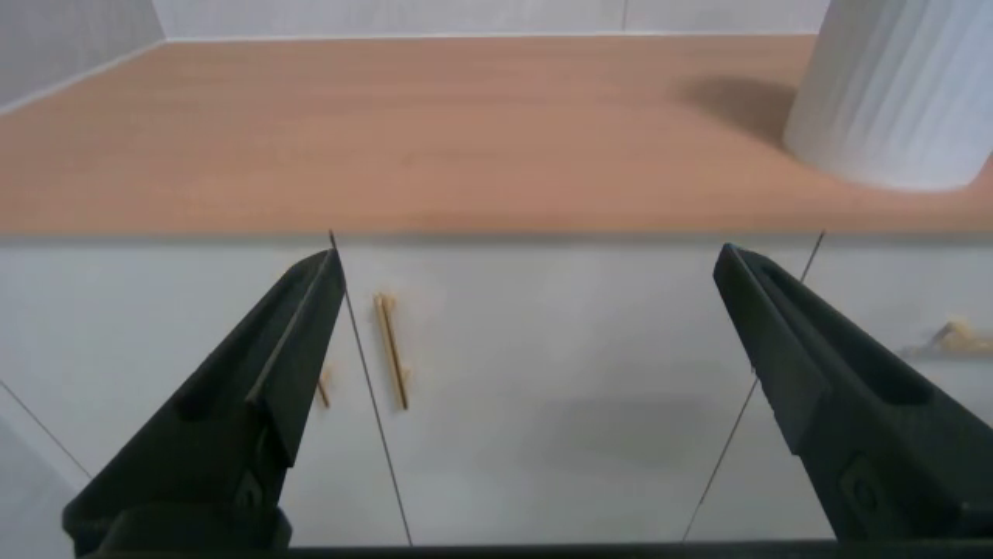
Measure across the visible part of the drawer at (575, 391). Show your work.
True size ≈ 39.0 cm
Edge pixels: (374, 391), (747, 391)
Size in the image = 747 - 374 = 373 px
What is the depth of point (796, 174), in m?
0.418
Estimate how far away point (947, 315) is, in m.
0.448
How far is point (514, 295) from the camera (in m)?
0.424
